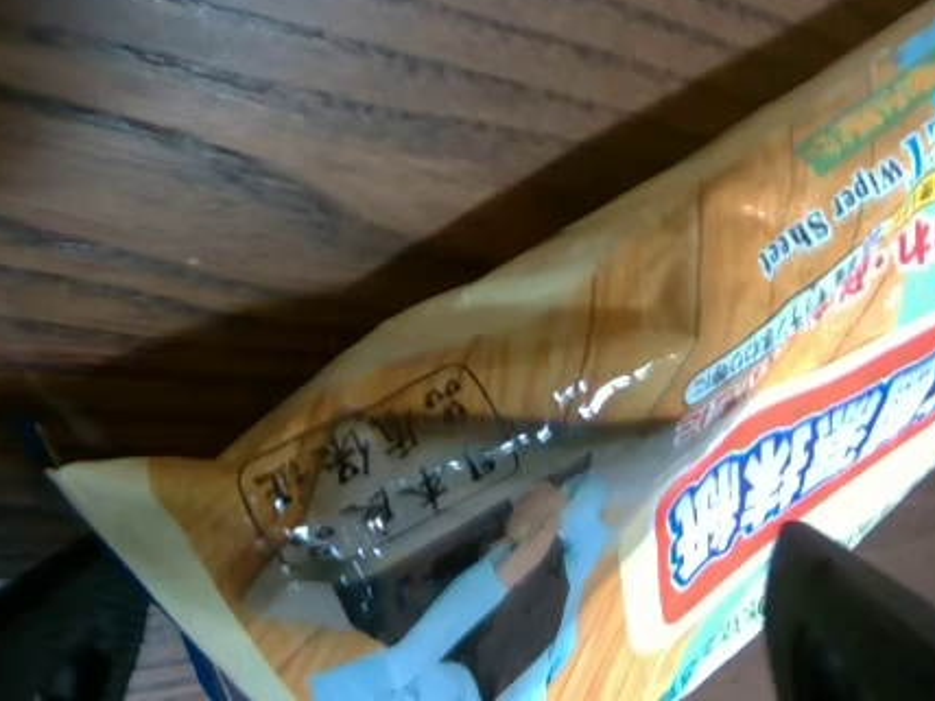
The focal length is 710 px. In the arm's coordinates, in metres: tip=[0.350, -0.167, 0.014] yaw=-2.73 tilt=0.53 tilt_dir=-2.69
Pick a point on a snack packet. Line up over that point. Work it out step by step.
Snack packet: at (479, 529)
Spot straight below the gripper: (438, 560)
Offset right in the image ≈ 0.000 m
Offset up in the image ≈ 0.013 m
Image right, in the arm's axes = (cos(yaw), sin(yaw)) = (cos(-2.73), sin(-2.73)) = (-0.916, -0.400)
Image up, in the arm's axes = (-sin(yaw), cos(yaw)) = (0.400, -0.916)
Move = offset right · image right + offset up · image up = 0.000 · (-0.916, -0.400) + 0.013 · (0.400, -0.916) = (0.005, -0.012) m
Target = tip + move = (0.350, -0.167) + (0.005, -0.012) = (0.355, -0.179) m
Length of the move = √(0.005² + (-0.012)²) = 0.013 m
Lined up before the move (within 0.02 m)? 0.013 < 0.02, so yes
